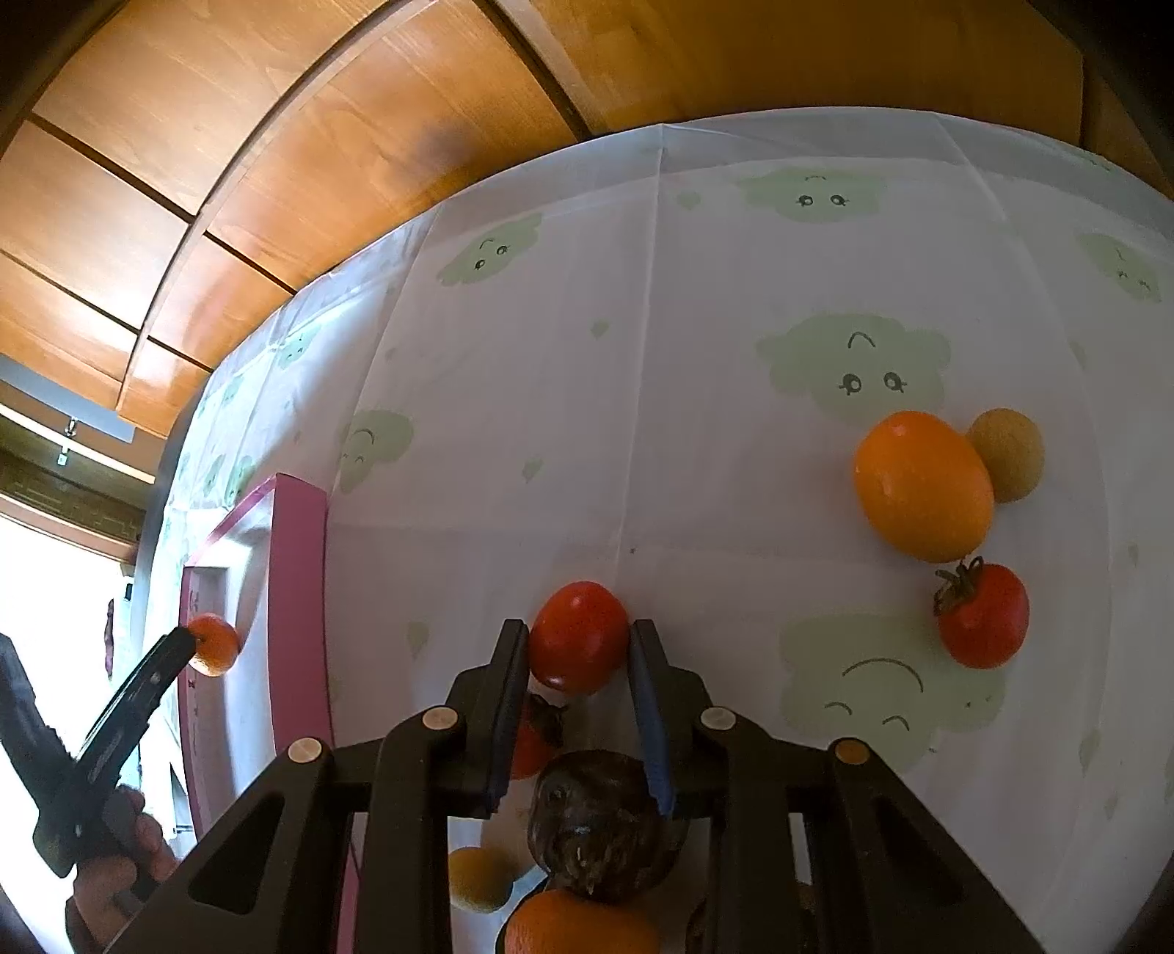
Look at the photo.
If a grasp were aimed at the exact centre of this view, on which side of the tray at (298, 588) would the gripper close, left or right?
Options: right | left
right
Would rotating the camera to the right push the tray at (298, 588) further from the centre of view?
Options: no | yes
yes
